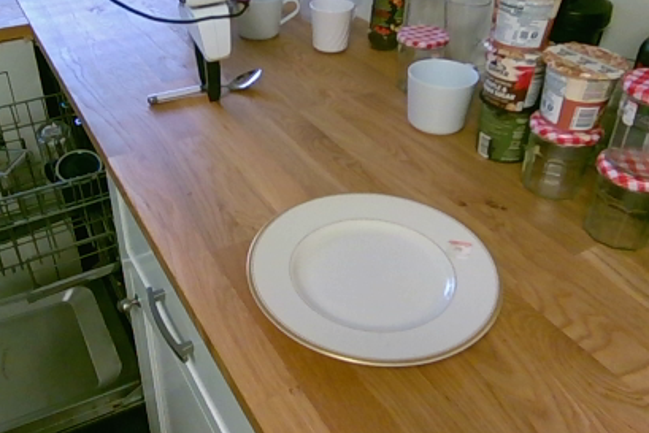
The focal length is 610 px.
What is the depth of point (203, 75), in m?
1.018
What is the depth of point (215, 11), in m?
0.840
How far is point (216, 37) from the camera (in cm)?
84.9
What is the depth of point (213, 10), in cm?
84.0
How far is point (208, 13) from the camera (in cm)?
83.8
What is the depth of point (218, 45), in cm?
85.5
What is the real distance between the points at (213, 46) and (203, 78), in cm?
17.1
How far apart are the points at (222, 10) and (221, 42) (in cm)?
4.3
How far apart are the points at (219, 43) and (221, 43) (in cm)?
0.2
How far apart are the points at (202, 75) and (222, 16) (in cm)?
18.9
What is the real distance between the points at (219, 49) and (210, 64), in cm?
6.4
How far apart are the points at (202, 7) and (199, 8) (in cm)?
0.8
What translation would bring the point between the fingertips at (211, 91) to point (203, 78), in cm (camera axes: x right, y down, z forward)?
-1.5, -2.4, 1.9
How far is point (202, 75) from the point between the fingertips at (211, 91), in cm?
3.7
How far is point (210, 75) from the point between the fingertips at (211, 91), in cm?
7.1
